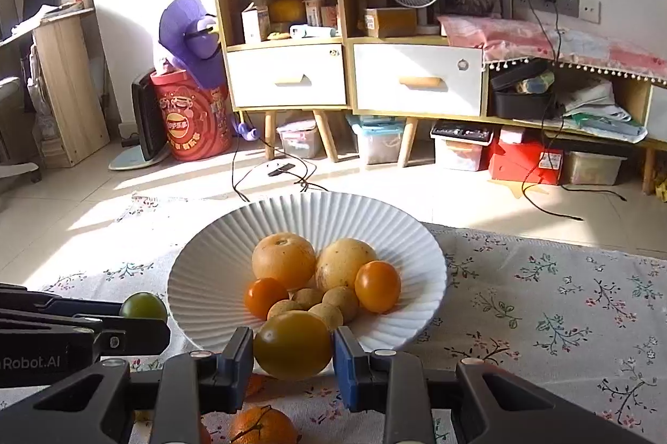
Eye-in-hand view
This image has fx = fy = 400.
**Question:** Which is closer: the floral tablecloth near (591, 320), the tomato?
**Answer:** Checking the floral tablecloth against the tomato, the one with less depth is the tomato.

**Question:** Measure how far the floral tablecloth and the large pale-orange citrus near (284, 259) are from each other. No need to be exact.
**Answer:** The vector from the floral tablecloth to the large pale-orange citrus has a length of 254 millimetres.

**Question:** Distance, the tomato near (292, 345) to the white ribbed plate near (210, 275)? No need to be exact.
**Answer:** As the crow flies, the tomato to the white ribbed plate is 196 millimetres.

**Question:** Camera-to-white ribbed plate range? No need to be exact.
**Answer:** The white ribbed plate appears at a camera distance of 317 millimetres.

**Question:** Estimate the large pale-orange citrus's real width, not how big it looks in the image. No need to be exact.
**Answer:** The large pale-orange citrus is roughly 50 millimetres across.

